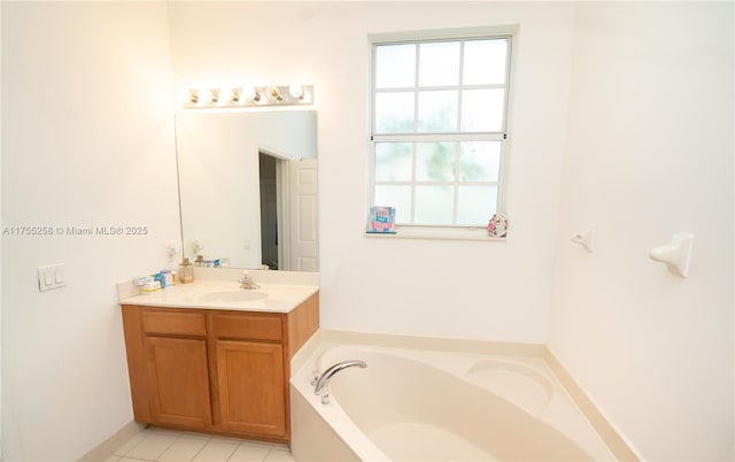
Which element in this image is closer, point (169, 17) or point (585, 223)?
point (585, 223)

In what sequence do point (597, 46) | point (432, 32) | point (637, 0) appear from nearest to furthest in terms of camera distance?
point (637, 0) → point (597, 46) → point (432, 32)

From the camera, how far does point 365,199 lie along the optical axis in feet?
6.41

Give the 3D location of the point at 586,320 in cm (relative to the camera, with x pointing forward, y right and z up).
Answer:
(145, 107, -43)

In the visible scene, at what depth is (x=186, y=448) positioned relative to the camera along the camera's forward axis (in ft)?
5.55

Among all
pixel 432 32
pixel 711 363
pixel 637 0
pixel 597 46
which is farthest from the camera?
pixel 432 32

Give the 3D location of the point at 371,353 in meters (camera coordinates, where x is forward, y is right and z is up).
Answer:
(1.95, 0.03, -0.80)

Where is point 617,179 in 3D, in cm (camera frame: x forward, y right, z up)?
(124, 105, 21)

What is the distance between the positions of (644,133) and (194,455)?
2.61m

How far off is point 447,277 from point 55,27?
236 centimetres

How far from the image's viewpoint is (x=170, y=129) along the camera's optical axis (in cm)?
205

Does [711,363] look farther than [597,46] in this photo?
No

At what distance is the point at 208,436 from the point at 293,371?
72 centimetres

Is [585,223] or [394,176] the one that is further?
[394,176]

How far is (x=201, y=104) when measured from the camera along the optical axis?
2.04 meters

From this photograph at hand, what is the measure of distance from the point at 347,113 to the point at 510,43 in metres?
1.10

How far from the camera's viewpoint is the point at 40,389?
1331 millimetres

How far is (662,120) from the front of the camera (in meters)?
1.02

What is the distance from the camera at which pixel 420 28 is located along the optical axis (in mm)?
1794

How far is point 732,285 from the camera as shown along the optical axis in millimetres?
772

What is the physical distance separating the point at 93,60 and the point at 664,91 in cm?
250

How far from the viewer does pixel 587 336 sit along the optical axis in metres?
1.44

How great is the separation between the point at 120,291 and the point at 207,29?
5.72 ft
